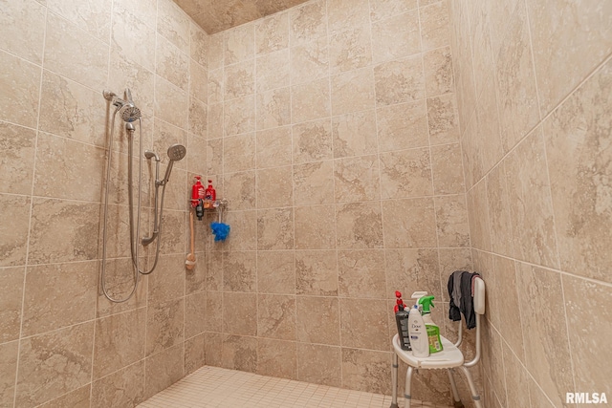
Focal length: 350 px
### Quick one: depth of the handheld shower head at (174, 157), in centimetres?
Approximately 176.6 cm

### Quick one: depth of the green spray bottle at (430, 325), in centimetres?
Approximately 135.5 cm

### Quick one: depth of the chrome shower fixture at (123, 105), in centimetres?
Approximately 156.3 cm

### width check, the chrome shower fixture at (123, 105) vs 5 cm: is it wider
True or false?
True

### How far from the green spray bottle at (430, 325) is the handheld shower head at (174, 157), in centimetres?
Approximately 140.5 cm

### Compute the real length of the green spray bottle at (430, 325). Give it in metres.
Approximately 0.220 m

